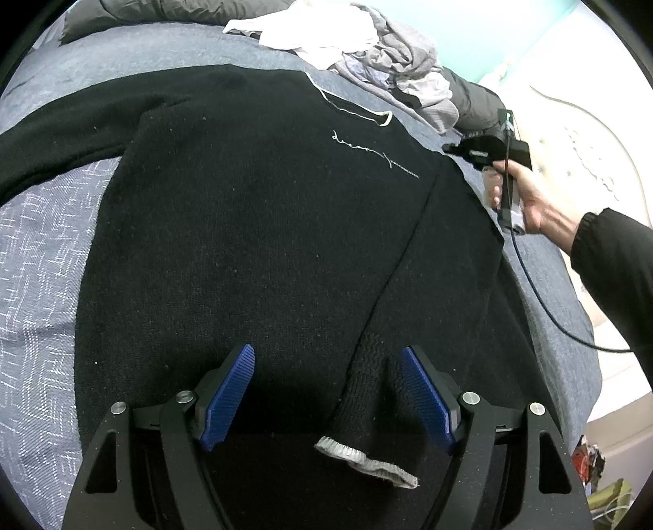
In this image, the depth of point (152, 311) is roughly 8.9 cm.
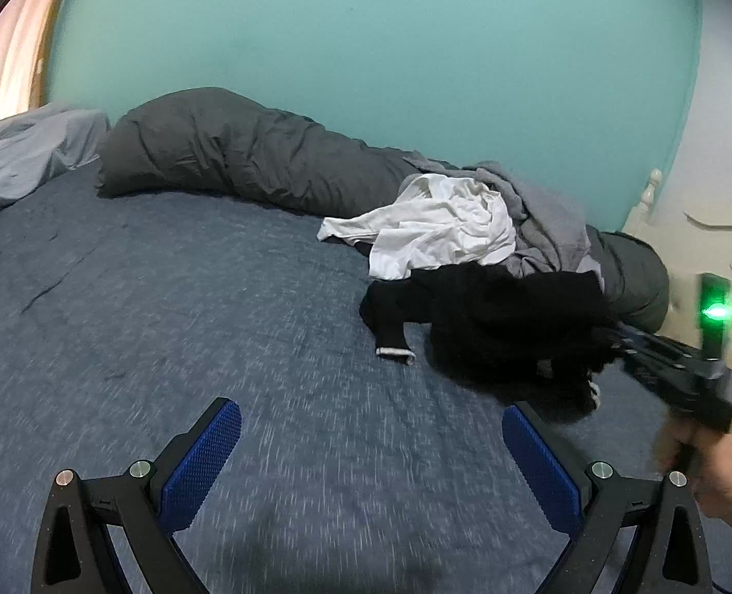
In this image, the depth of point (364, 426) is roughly 31.9 cm.
